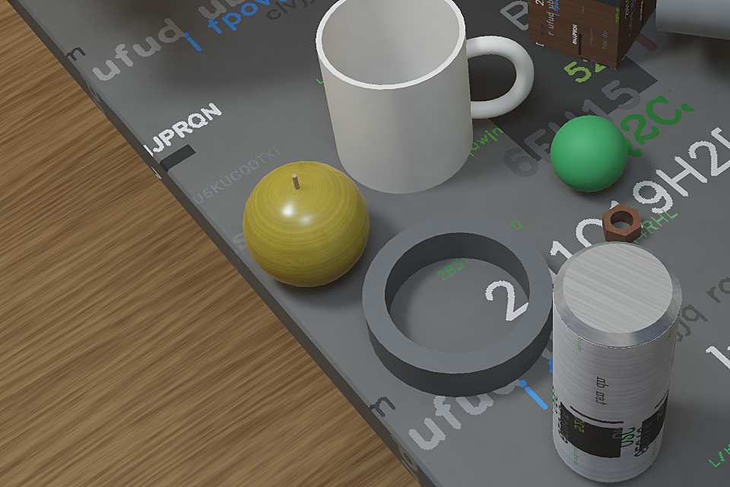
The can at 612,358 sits 544 mm from the camera.
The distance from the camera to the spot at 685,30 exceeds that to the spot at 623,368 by 176 mm.
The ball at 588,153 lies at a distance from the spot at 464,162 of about 84 mm.
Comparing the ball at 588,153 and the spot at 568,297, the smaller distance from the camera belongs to the spot at 568,297.
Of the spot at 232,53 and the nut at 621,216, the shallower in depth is the nut at 621,216.
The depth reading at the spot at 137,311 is 1873 mm.
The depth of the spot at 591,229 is 731 mm.
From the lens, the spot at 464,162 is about 769 mm away.
